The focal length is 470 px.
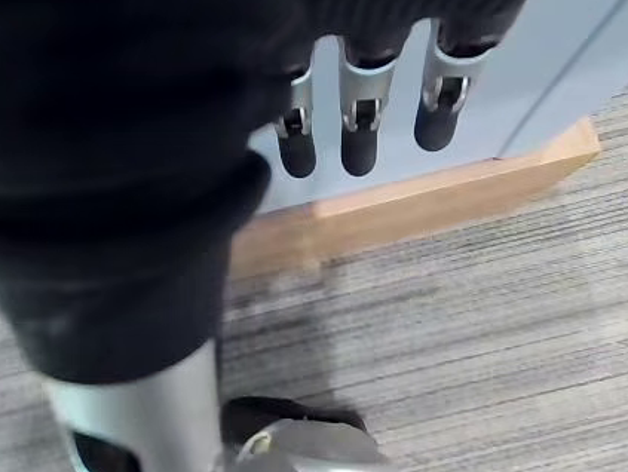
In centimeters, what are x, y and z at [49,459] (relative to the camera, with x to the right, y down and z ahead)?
(-30.3, 25.7, 51.0)

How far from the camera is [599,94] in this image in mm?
314

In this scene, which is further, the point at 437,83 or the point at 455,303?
the point at 455,303

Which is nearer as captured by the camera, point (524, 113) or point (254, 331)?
point (524, 113)

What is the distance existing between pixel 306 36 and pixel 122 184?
0.144 ft

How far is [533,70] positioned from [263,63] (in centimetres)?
23.3

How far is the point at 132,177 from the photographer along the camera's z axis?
60 millimetres

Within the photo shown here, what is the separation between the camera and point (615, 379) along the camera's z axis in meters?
0.544

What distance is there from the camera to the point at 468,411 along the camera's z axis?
53.4 cm

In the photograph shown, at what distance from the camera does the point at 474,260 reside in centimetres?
56.2

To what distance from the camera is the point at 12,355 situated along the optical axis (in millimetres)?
527

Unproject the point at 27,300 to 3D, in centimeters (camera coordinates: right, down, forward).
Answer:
(-4.2, 0.9, 6.5)

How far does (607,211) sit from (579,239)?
2.05 inches

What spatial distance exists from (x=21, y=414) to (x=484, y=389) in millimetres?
533

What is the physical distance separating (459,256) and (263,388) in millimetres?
275

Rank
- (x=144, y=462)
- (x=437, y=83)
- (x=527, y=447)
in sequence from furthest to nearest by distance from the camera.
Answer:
(x=527, y=447)
(x=437, y=83)
(x=144, y=462)

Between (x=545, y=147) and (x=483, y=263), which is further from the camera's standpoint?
(x=483, y=263)

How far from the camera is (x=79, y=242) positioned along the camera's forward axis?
0.199 feet

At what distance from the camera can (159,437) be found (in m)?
0.093

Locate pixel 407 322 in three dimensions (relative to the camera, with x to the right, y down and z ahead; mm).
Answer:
(107, 101, 547)

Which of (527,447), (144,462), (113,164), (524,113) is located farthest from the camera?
(527,447)

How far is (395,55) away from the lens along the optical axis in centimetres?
11.4

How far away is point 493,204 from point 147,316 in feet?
1.672
